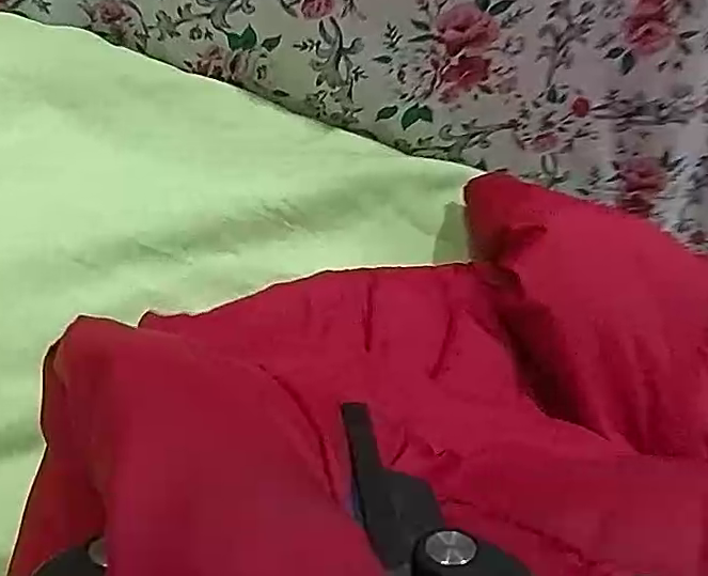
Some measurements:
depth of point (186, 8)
That's 30.0 centimetres.
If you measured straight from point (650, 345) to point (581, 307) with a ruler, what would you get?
Best guess: 4.0 centimetres.
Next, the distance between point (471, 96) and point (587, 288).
12.3 centimetres
